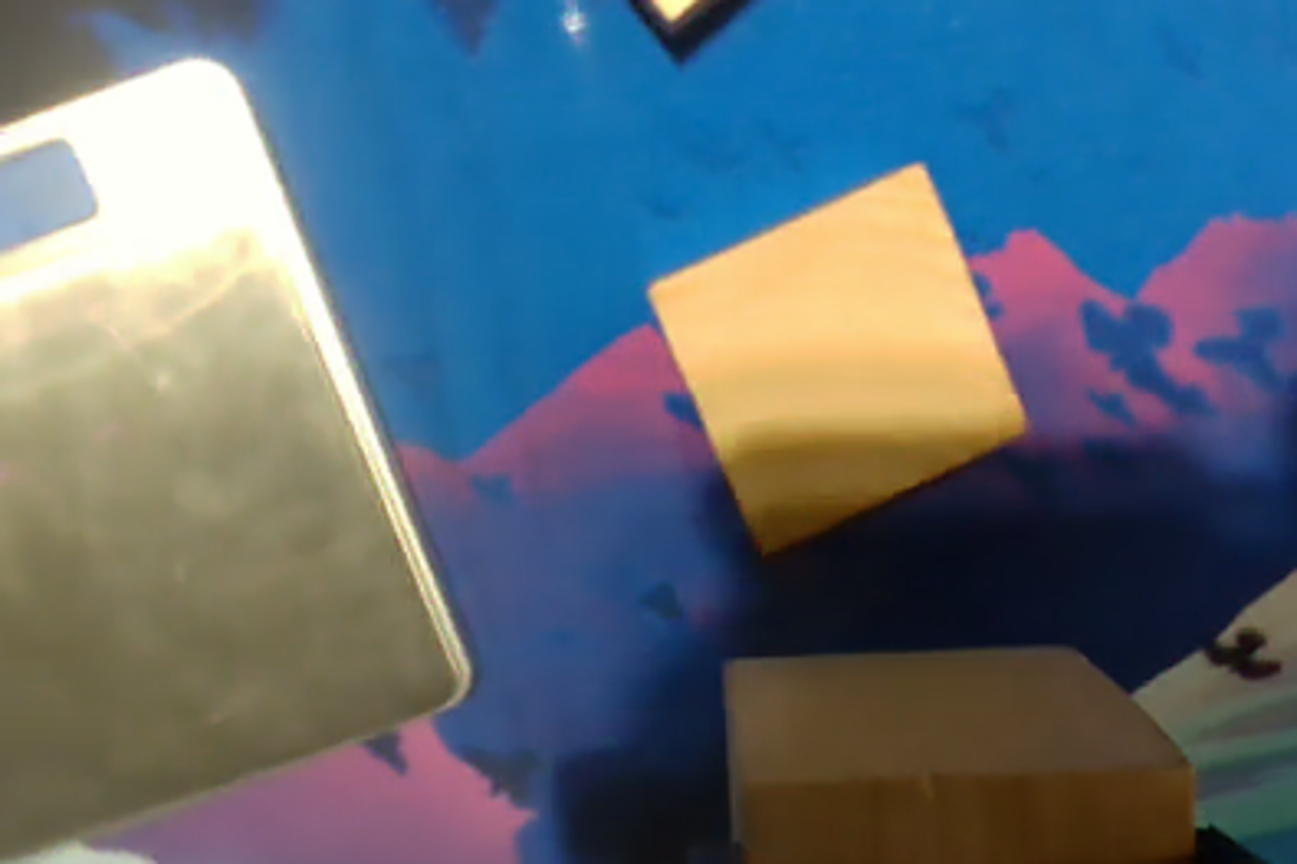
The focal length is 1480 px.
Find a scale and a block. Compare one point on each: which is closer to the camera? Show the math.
Scale: pixel (21, 326), depth ≈ 27.0 cm
Block: pixel (825, 326), depth ≈ 23.8 cm
Comparison: 23.8 < 27.0
Closer: block
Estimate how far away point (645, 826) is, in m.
0.308
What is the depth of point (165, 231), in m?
0.269
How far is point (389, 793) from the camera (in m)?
0.304
